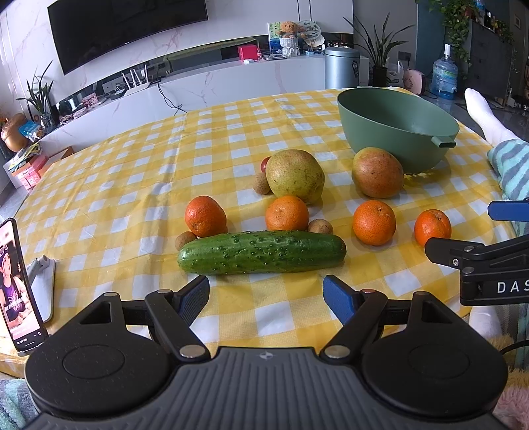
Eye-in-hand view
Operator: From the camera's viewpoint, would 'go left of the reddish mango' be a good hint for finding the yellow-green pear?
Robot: Yes.
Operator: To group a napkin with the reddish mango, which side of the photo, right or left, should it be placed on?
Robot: Right.
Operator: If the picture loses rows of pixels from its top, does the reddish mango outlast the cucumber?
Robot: No.
